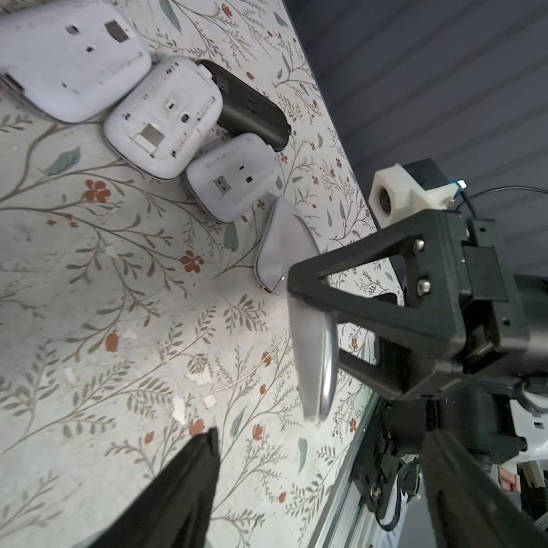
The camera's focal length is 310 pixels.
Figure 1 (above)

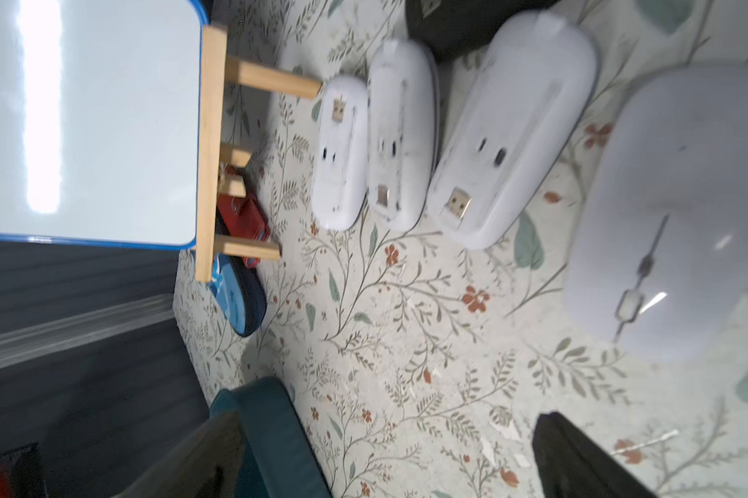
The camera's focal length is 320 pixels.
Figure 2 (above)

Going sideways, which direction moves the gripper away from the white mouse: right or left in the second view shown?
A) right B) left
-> B
